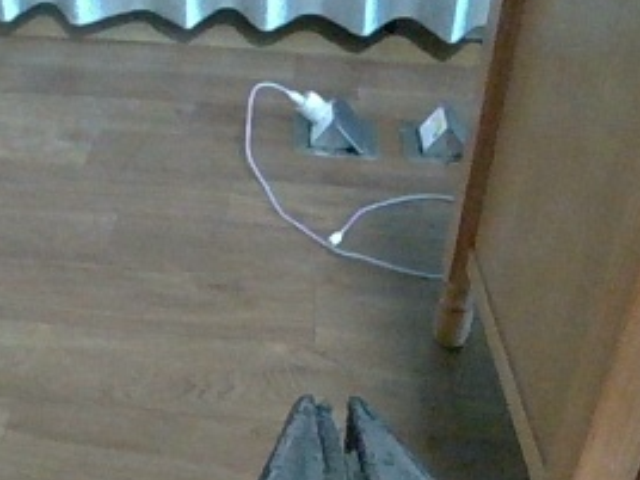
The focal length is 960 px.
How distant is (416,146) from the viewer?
1.425 m

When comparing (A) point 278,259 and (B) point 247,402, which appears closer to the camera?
(B) point 247,402

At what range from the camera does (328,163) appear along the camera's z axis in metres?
1.357

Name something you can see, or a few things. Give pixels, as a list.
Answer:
- white cord (278,194)

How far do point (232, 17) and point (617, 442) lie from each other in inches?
54.24

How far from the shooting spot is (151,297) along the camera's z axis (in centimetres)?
105.2

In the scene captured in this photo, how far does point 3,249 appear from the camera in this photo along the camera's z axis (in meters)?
1.103

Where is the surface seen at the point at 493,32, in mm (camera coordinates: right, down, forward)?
(139, -169, 795)

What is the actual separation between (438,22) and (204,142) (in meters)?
0.560

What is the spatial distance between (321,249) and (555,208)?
0.534m

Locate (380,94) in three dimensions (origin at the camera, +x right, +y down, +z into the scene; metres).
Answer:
(0.097, -0.238, 1.577)

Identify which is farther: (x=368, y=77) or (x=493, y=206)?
(x=368, y=77)

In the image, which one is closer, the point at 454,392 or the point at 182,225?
the point at 454,392

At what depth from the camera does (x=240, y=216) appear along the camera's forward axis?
3.982ft

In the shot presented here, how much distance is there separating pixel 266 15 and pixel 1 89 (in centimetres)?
48.4

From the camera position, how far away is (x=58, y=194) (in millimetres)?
1222

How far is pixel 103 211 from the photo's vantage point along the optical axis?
1.196 meters

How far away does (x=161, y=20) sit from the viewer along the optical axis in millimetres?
1748
